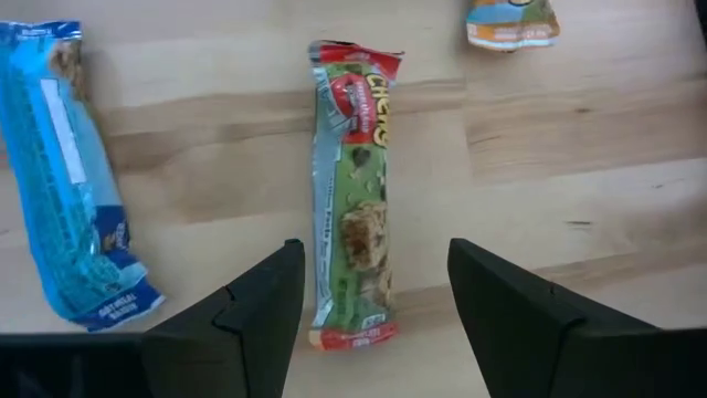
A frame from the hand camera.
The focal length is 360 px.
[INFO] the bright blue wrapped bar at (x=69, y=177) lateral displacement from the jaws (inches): 5 to the left
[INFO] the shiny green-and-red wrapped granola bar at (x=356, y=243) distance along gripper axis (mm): 33
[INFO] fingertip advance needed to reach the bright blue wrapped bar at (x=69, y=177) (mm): 36
